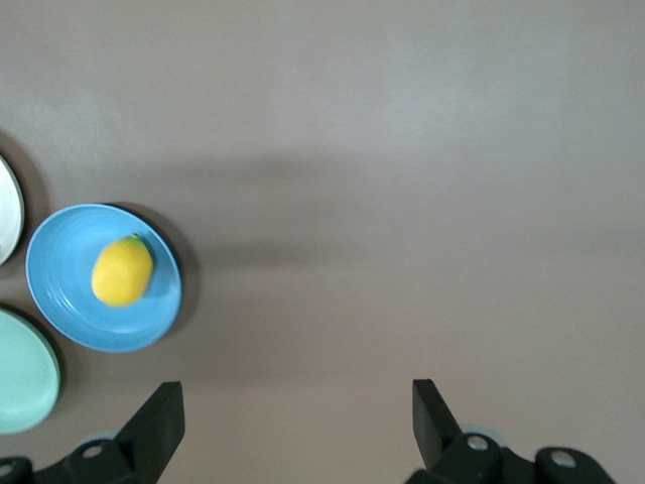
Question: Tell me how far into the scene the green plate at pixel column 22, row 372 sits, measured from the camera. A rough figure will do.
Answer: 21 inches

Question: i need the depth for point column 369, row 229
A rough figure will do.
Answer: 19 inches

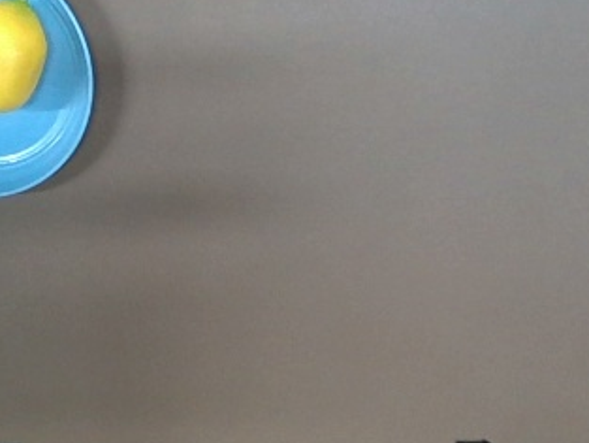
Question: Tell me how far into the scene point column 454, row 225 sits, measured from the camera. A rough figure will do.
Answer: 24 inches

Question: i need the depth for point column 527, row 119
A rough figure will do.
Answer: 22 inches

